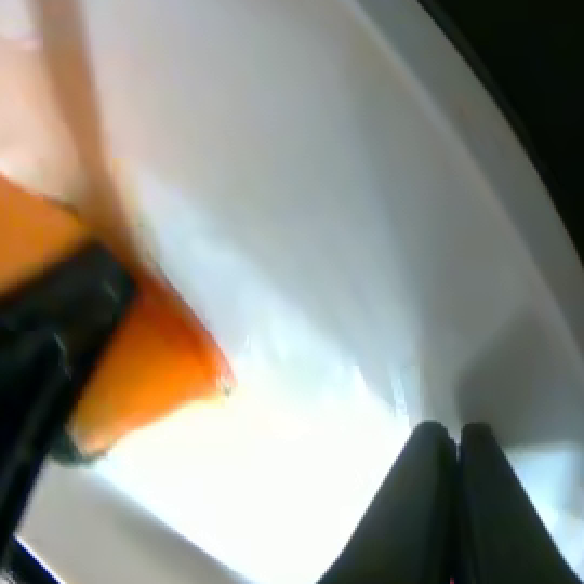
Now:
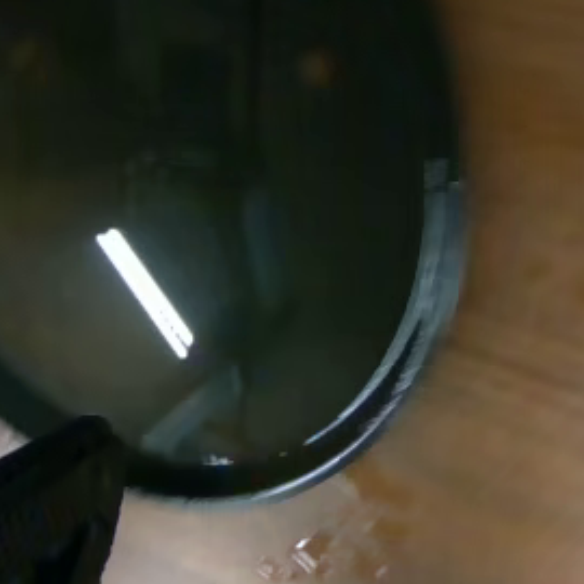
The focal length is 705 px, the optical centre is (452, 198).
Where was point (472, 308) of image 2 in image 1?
out of view
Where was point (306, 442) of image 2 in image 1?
out of view
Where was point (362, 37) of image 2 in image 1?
out of view
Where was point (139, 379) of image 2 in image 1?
out of view
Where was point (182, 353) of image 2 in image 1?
out of view
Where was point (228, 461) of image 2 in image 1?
out of view
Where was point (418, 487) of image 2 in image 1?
out of view
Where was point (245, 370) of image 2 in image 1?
out of view
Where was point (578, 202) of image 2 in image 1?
out of view
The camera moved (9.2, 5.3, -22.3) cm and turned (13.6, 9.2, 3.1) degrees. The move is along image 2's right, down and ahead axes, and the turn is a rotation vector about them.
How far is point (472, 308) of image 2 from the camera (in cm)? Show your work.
Same point in image 1: out of view, so can't triangulate
Estimated depth ≈ 28.6 cm
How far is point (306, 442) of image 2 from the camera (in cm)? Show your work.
Same point in image 1: out of view, so can't triangulate
Estimated depth ≈ 32.9 cm
